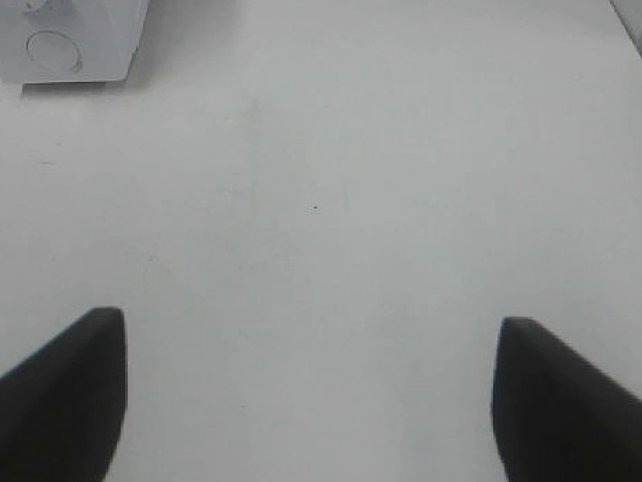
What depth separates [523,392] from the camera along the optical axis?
11.2cm

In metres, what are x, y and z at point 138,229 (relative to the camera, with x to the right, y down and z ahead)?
(-0.115, -0.007, 0.439)

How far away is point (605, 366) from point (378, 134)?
8.19 inches

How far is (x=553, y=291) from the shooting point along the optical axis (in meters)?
0.41

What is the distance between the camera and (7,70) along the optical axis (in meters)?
0.49

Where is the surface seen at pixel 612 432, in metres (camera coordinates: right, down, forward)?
(0.035, 0.023, 0.087)

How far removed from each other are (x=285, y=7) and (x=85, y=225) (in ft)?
0.86

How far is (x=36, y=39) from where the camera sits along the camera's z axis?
1.535 ft

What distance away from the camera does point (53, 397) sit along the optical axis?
0.09m

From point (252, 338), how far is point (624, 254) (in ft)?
0.74

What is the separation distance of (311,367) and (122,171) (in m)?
0.19

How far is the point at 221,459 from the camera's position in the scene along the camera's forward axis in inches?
13.90

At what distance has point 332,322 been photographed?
1.299ft

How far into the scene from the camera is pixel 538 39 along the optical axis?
54.4cm

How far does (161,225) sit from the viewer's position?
1.444 ft

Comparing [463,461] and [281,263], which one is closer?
[463,461]

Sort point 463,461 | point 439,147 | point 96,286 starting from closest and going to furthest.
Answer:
point 463,461
point 96,286
point 439,147

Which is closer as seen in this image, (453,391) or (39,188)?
(453,391)

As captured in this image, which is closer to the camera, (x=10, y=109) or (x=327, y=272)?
(x=327, y=272)

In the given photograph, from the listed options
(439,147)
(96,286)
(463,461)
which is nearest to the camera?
(463,461)

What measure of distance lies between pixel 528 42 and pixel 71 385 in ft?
1.72

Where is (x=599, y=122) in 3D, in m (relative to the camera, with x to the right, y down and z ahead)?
(0.196, -0.083, 0.487)

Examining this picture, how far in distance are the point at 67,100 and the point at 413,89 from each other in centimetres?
25.9
